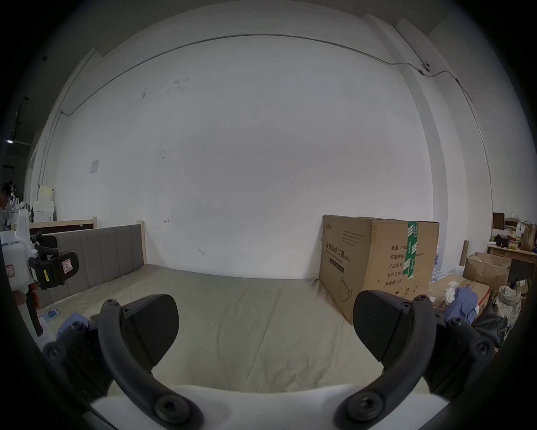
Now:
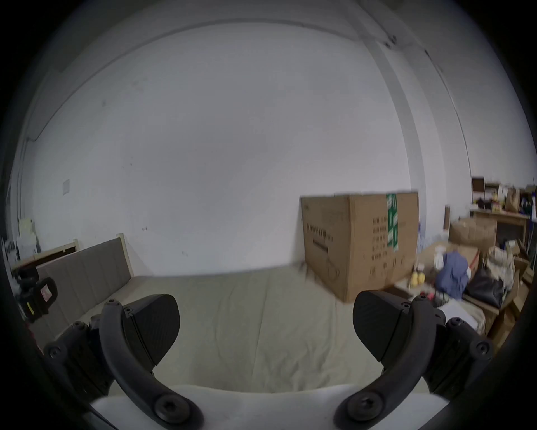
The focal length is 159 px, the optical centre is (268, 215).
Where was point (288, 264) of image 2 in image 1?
[302, 278]
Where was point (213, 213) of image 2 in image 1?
[236, 217]
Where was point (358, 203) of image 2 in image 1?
[380, 227]
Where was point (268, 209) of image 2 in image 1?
[290, 222]
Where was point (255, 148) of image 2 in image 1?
[286, 161]
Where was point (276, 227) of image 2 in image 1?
[296, 241]
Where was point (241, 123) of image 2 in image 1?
[275, 135]
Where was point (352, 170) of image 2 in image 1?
[377, 194]
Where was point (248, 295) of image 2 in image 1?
[257, 303]
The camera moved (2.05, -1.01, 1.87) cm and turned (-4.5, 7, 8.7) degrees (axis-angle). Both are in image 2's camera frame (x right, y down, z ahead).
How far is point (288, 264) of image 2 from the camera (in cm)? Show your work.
Match in image 1: (302, 278)
Lens distortion: small
With the camera's turn undone = (302, 278) rotated by (4.5, -7, -8.7) degrees = (289, 259)
Shift in y = 259 − 264 = -5 px, too small to triangulate
Depth by eye ≈ 118.5 cm
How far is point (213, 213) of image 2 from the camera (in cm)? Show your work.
Match in image 1: (236, 217)
Lens distortion: small
With the camera's turn undone = (236, 217) rotated by (4.5, -7, -8.7) degrees = (215, 211)
Shift in x = 215 − 213 = 2 px, too small to triangulate
Depth by eye ≈ 109.5 cm
